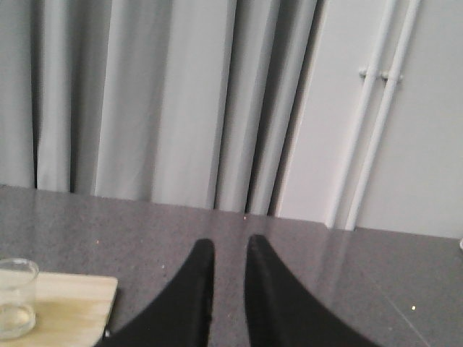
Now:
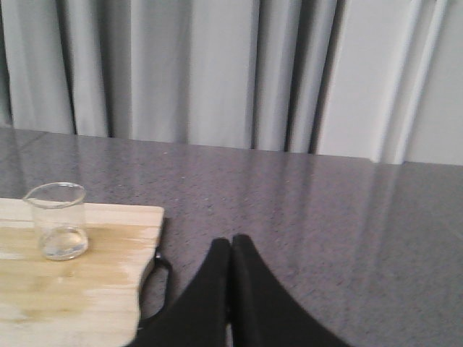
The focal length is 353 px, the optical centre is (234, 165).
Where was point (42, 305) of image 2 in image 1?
out of view
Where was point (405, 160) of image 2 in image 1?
[356, 226]
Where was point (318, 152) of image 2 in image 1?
[277, 215]
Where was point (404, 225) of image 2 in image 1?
[349, 298]
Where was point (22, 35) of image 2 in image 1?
out of view
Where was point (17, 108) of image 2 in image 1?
out of view
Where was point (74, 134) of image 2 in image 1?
[34, 187]
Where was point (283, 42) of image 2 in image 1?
[247, 113]
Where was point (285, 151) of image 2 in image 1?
[245, 212]
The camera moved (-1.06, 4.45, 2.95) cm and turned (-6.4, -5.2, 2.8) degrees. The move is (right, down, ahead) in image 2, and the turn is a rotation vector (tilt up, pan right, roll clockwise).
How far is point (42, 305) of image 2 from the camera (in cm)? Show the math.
Match in image 1: out of view, so can't triangulate
Estimated depth ≈ 28.5 cm
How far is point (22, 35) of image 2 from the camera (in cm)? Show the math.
Match in image 1: out of view, so can't triangulate
Estimated depth ≈ 64.5 cm
